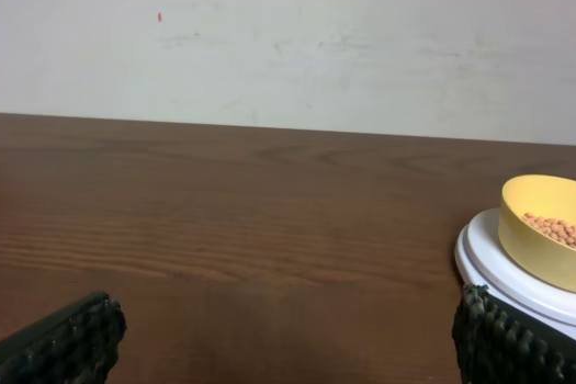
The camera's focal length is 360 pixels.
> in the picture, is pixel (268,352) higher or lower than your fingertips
lower
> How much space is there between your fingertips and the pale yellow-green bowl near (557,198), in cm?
about 34.7cm
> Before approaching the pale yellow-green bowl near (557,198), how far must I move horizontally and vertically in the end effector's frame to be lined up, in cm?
right 25.1cm and down 8.4cm
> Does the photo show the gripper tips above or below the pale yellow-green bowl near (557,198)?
below
